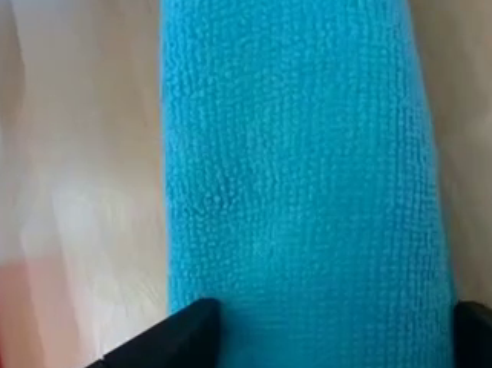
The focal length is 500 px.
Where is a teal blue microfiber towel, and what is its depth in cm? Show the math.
Pixel: (307, 232)
Endpoints: (171, 242), (438, 205)
Size in pixels = sqrt((438 - 171)**2 + (242 - 205)**2) = 270 px
Real size ~ 6.2 cm
Depth = focal length * real size / size in pixels = 500 * 6.2 / 270 = 11.5 cm
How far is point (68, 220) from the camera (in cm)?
23.2
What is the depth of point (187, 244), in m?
0.117
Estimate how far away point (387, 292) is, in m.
0.101
